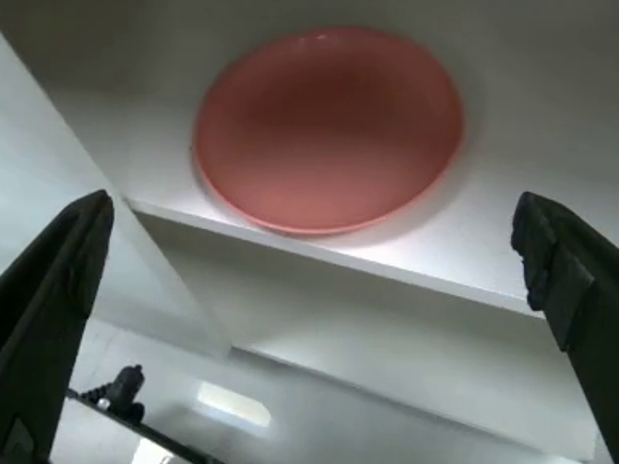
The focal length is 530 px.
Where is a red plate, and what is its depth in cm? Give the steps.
Location: (331, 124)
Edge pixels: (195, 160), (460, 103)
Size in pixels = sqrt((460 - 195)**2 + (160 - 103)**2) = 271 px
Actual size ~ 16.2 cm
Depth = focal length * actual size / size in pixels = 530 * 16.2 / 271 = 31.7 cm
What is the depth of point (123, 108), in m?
0.385
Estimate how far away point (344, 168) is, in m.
0.302
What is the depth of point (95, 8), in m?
0.451
